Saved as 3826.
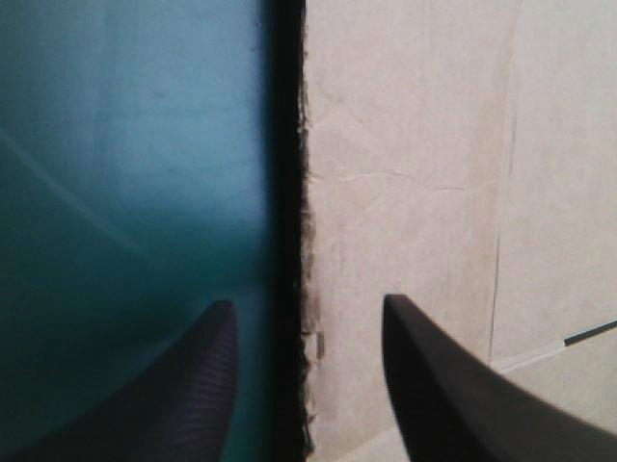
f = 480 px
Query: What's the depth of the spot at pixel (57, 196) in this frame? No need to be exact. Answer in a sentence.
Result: Relative to the camera, the spot at pixel (57, 196) sits at a depth of 11 centimeters.
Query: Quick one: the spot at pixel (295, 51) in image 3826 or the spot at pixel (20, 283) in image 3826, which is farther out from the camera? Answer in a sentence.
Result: Between the spot at pixel (20, 283) in image 3826 and the spot at pixel (295, 51) in image 3826, the greater distance from the camera belongs to the spot at pixel (295, 51) in image 3826.
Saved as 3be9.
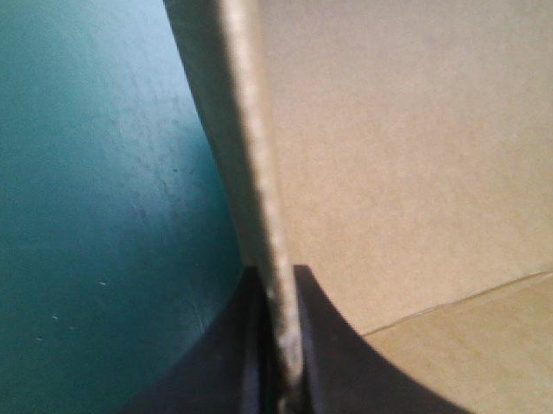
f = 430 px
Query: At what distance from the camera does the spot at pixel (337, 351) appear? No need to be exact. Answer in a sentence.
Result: The spot at pixel (337, 351) is at a depth of 8 centimeters.
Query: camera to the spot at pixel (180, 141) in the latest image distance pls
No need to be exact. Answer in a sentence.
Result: Measured from the camera, the spot at pixel (180, 141) in the latest image is 25 centimeters away.
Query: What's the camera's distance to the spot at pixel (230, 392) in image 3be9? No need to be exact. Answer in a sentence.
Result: The spot at pixel (230, 392) in image 3be9 appears at a camera distance of 6 centimeters.
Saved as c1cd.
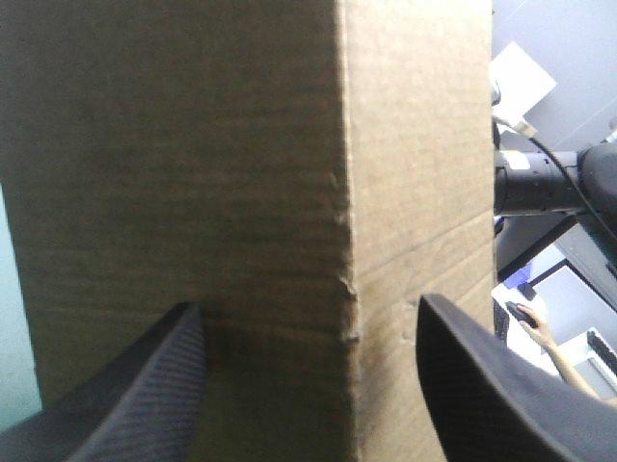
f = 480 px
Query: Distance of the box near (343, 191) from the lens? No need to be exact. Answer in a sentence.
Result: Relative to the camera, the box near (343, 191) sits at a depth of 10 centimeters.
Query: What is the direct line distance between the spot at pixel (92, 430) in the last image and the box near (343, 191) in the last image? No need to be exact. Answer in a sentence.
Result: A string stretched from the spot at pixel (92, 430) in the last image to the box near (343, 191) in the last image would measure 6 centimeters.
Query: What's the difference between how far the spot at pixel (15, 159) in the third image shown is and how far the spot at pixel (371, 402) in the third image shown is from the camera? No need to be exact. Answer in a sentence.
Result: The distance from the camera to the spot at pixel (15, 159) in the third image shown minus the distance to the spot at pixel (371, 402) in the third image shown comes out to 3 centimeters.
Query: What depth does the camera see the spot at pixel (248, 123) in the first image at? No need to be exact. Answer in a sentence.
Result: Measured from the camera, the spot at pixel (248, 123) in the first image is 13 centimeters away.
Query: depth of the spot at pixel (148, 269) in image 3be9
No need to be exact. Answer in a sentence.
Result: The scene depth at the spot at pixel (148, 269) in image 3be9 is 25 centimeters.
